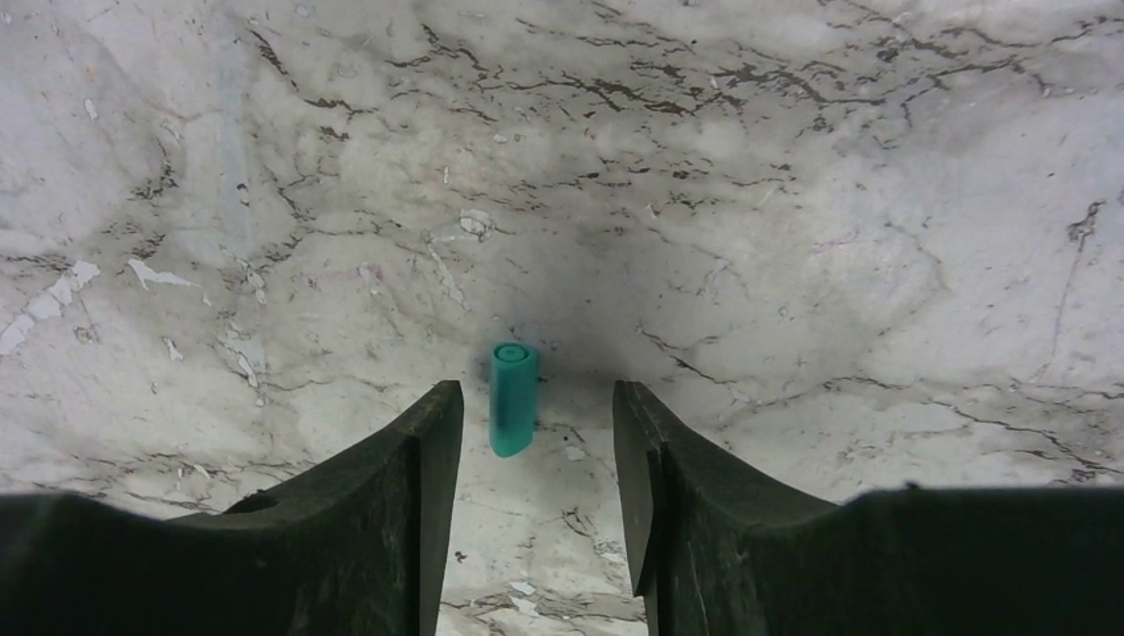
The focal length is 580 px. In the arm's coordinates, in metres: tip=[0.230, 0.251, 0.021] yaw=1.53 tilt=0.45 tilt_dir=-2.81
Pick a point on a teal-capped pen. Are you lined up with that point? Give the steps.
Teal-capped pen: pixel (513, 404)
Spot straight below the gripper: (546, 374)
Error right in the image: about -0.008 m
Error up in the image: about -0.006 m
Image right, in the arm's axes = (cos(yaw), sin(yaw)) = (cos(1.53), sin(1.53)) = (0.041, 0.999)
Image up, in the arm's axes = (-sin(yaw), cos(yaw)) = (-0.999, 0.041)
Move = error right * image right + error up * image up = -0.008 * (0.041, 0.999) + (-0.006) * (-0.999, 0.041) = (0.006, -0.008) m
New position = tip + move = (0.230, 0.251) + (0.006, -0.008) = (0.236, 0.243) m
Length of the move = sqrt(0.006^2 + (-0.008)^2) = 0.010 m
Lined up (within 0.02 m)? 0.010 < 0.02, so yes
